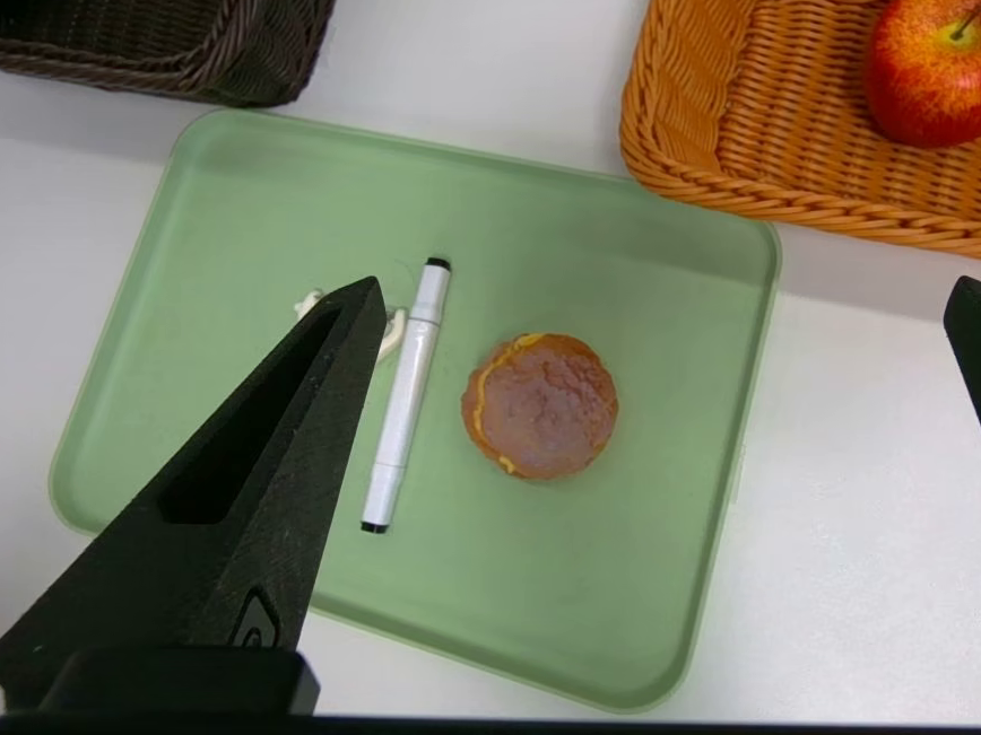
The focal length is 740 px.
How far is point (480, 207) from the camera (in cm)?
43.6
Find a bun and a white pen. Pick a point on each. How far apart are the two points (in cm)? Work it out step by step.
Bun: pixel (539, 407), depth ≈ 34.4 cm
White pen: pixel (407, 395), depth ≈ 40.2 cm
Offset across the image ≈ 7.7 cm
Depth offset = 40.2 − 34.4 = 5.8 cm
Total distance = √(offset across the image² + depth offset²) = √(7.7² + 5.8²) = 9.6 cm
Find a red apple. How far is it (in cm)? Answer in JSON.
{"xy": [953, 53], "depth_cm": 32.7}
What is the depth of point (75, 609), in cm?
6.1
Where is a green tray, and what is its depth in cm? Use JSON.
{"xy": [571, 601], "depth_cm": 37.6}
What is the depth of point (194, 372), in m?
0.439
